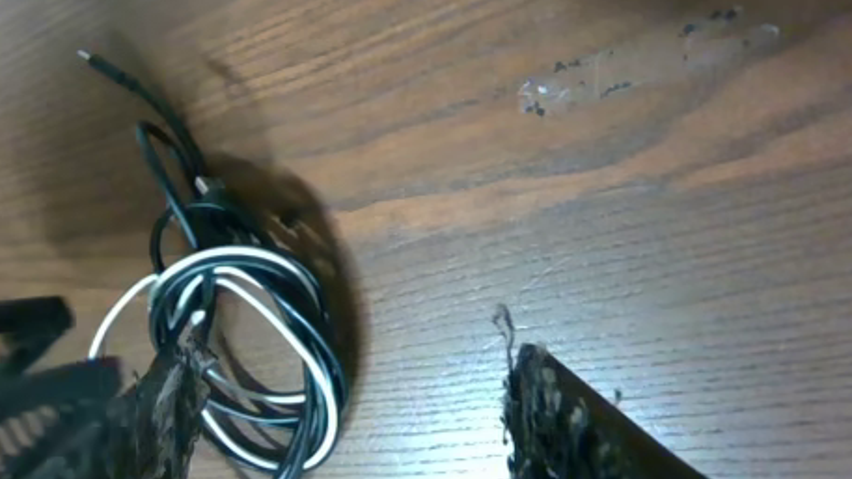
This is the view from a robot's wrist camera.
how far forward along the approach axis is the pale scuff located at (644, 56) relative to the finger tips about 136 mm
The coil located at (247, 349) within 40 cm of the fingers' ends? yes
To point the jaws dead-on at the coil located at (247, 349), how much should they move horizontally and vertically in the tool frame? 45 mm left / 115 mm down
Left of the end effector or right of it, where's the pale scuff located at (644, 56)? right
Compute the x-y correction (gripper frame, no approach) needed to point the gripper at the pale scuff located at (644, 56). 104 mm right / 28 mm up
